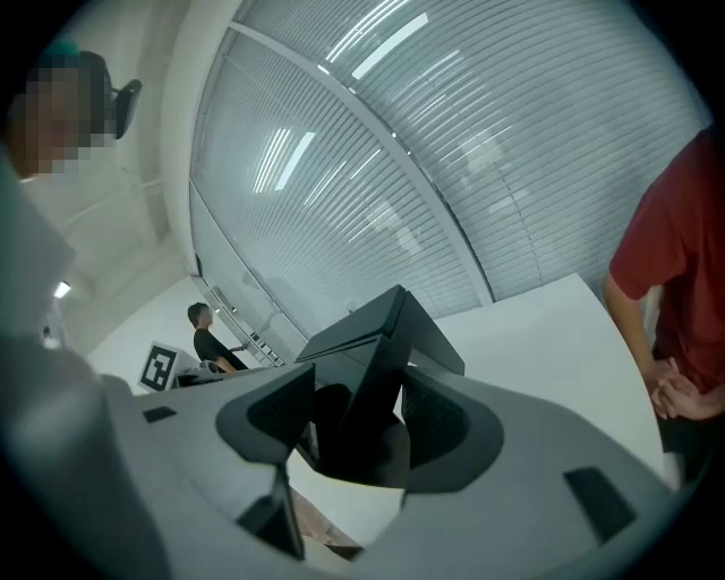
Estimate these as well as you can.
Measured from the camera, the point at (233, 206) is 30.7 in away.
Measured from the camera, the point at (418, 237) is 18.8 in away.
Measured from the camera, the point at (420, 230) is 18.2 in away.
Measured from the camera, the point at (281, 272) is 34.7 in away.
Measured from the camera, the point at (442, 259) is 18.9 in away.
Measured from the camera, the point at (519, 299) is 14.3 in away.
